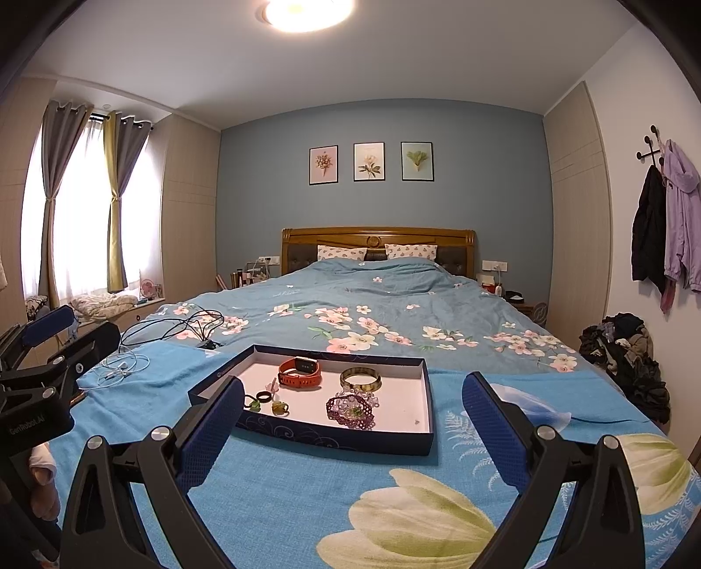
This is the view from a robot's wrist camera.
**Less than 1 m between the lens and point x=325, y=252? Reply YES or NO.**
NO

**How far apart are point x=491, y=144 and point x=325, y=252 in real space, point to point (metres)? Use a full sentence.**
The straight-line distance between point x=491, y=144 and point x=325, y=252 is 1.922 m.

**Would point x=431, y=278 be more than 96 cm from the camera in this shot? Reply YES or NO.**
YES

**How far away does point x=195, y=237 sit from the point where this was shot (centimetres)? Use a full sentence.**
The distance between the lens and point x=195, y=237 is 248.8 cm.

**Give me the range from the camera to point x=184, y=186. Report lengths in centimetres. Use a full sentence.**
The camera sees point x=184, y=186 at a depth of 219.3 cm.

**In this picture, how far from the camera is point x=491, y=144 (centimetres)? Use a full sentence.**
Relative to the camera, point x=491, y=144 sits at a depth of 197.9 cm.

